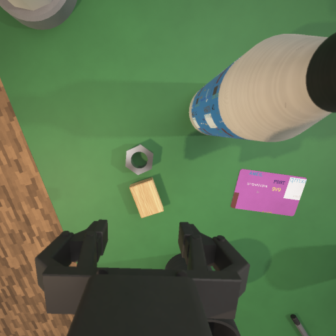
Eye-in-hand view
The side of the gripper that the card seen at (268, 192) is on is the right.
Relative to the gripper's fingertips, the pencil seen at (303, 332) is positioned 9.7 inches to the right, 9.2 inches down and 4.1 inches forward.
Distance from the fingertips to the block seen at (146, 197): 4.0 inches.
The forward distance from the fingertips along the approach axis to the card seen at (268, 192) is 4.4 inches.
